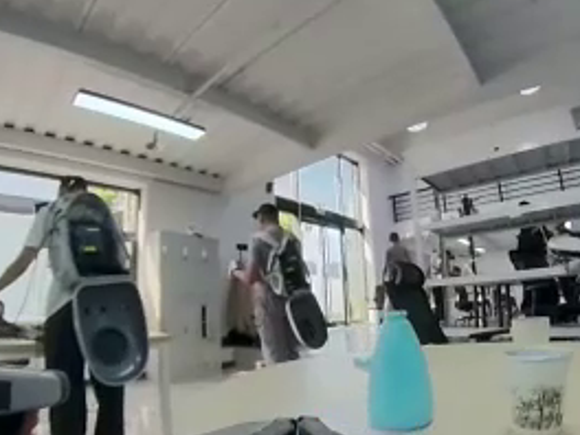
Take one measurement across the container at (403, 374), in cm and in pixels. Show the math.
True span: about 7.3 cm
Edge pixels: (368, 371), (427, 369)
Span in pixels = sqrt((427 - 368)^2 + (371 - 369)^2) = 59 px
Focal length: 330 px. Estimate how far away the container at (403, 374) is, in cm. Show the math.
Distance from the camera = focal length * true span / span in pixels = 330 * 7.3 / 59 = 40.8 cm
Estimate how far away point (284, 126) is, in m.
3.457
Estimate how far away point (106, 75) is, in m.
2.502
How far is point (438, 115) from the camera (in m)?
2.961
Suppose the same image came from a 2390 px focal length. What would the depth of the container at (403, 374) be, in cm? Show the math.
Distance from the camera = focal length * true span / span in pixels = 2390 * 7.3 / 59 = 295.7 cm
